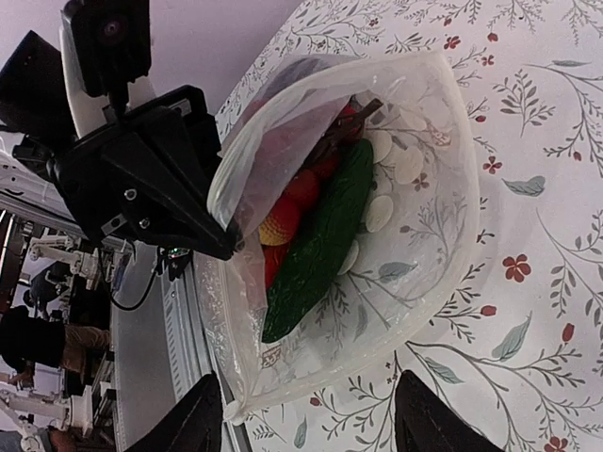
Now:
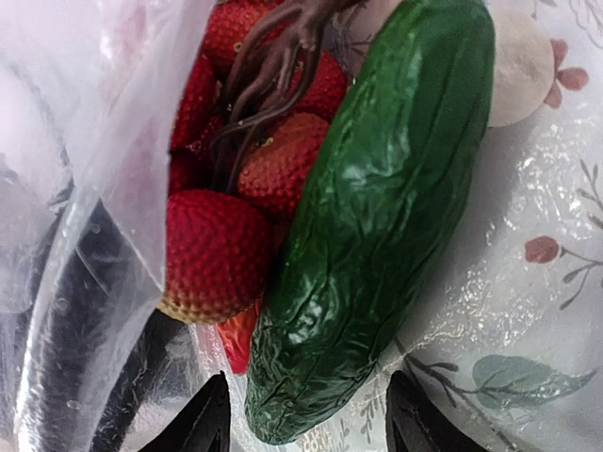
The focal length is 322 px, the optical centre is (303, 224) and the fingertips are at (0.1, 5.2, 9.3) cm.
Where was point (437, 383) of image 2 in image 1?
[363, 280]
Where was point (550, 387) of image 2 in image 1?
[405, 270]
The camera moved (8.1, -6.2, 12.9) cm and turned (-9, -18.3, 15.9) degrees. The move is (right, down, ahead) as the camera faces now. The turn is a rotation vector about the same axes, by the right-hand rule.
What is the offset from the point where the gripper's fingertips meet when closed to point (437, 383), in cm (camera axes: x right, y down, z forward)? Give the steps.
In image 1: (363, 280)
Lens distortion: too large to triangulate
Depth ≈ 7.8 cm
Right of the camera ≈ 3.8 cm
Down from the camera ≈ 4.5 cm
From the fingertips = (right, down, depth) - fingertips = (3.8, 4.5, 7.8) - (0.1, 5.2, 9.3) = (3.7, -0.7, -1.5) cm
Would closing now pinch that exact spot? maybe
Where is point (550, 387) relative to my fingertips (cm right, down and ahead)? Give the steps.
In image 1: (405, 270)
Lens distortion: too large to triangulate
Depth ≈ 4.7 cm
Right of the camera ≈ 5.2 cm
Down from the camera ≈ 3.4 cm
From the fingertips = (right, down, depth) - fingertips = (5.2, 3.4, 4.7) - (0.1, 5.2, 9.3) = (5.1, -1.8, -4.6) cm
Would closing now pinch that exact spot? no
